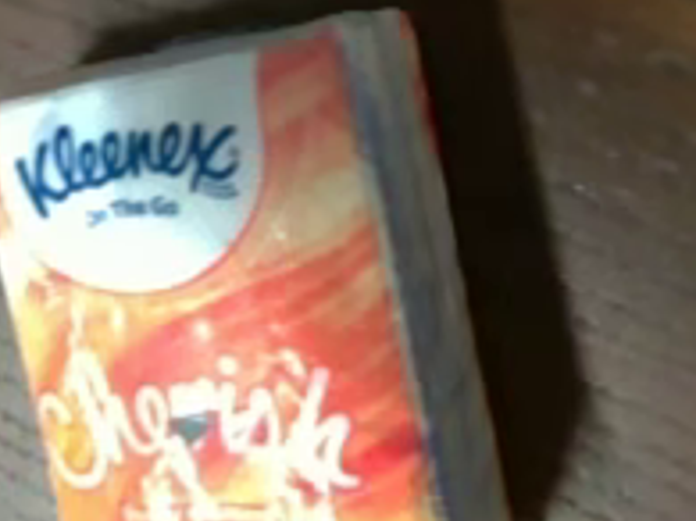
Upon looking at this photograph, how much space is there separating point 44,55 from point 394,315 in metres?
0.066

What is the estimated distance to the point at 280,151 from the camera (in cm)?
12.2

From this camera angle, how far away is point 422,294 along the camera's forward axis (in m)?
0.134

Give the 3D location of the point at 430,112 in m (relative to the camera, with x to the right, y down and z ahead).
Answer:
(0.010, -0.018, 0.143)

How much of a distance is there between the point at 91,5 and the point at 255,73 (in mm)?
44

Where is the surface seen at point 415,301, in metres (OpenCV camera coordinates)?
(0.007, 0.004, 0.131)

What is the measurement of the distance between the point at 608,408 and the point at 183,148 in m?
0.063

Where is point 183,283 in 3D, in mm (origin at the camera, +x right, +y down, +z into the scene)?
(-18, 2, 129)

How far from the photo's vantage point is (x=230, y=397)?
0.131 meters

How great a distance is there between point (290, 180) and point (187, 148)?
0.012 metres

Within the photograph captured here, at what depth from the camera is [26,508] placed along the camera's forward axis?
0.591ft

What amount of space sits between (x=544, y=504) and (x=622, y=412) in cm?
1.6

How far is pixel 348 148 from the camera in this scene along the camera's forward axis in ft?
0.400

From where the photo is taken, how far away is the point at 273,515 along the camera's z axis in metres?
0.133

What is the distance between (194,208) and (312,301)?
16 mm

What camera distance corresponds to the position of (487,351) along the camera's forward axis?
0.153 m

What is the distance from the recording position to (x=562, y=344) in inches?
5.91

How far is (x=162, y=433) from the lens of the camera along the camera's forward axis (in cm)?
13.5
